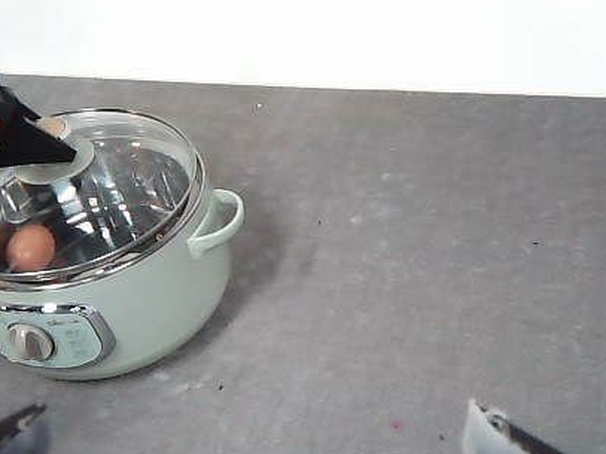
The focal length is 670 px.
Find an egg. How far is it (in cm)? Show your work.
Position in the image: (32, 246)
Opposite edges: (6, 249), (54, 245)
Size in the image = √((54 - 6)² + (249 - 245)²) = 48 px
Real size ≈ 4.4 cm
Depth = focal length × real size / size in the image = 670 × 4.4 / 48 = 61.4 cm
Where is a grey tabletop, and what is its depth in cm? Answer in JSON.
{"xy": [453, 265], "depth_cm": 66.0}
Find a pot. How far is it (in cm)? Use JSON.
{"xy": [140, 317], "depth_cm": 55.7}
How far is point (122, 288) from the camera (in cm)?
53.2
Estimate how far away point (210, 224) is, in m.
0.578
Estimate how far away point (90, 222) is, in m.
0.672
